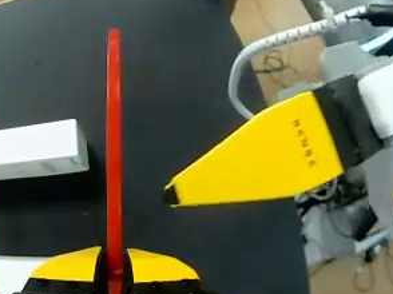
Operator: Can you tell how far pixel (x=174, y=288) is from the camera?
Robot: Roughly 75 mm.
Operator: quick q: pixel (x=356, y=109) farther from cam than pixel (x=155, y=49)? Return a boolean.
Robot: false
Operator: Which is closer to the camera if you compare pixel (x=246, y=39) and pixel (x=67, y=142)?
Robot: Pixel (x=67, y=142) is closer to the camera.
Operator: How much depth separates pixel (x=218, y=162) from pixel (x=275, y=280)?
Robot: Around 423 mm deeper.
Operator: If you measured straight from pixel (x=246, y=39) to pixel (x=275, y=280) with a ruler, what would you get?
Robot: Approximately 1507 mm.
